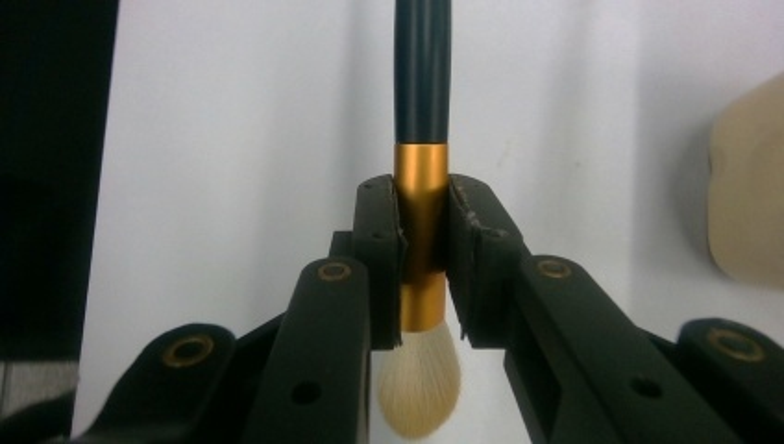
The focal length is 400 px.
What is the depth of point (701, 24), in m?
0.185
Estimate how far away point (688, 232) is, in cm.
17.6
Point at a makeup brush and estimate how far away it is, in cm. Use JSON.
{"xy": [420, 367], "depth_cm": 9.7}
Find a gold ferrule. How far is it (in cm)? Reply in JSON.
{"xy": [420, 158], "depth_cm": 8.8}
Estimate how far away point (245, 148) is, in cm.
19.6
